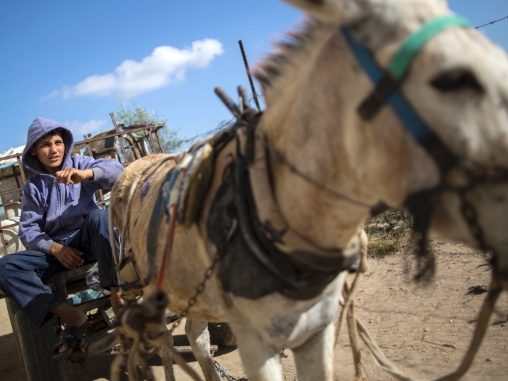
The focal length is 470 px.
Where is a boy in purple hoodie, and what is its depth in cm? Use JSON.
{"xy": [58, 230], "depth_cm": 228.1}
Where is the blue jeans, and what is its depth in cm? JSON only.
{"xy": [45, 266], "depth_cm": 218.1}
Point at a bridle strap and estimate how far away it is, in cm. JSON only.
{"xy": [395, 81], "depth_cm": 87.8}
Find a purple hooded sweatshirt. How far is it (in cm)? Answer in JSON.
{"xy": [58, 199], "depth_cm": 226.1}
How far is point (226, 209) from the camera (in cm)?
116.7
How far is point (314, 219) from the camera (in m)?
1.065
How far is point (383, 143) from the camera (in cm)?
90.0
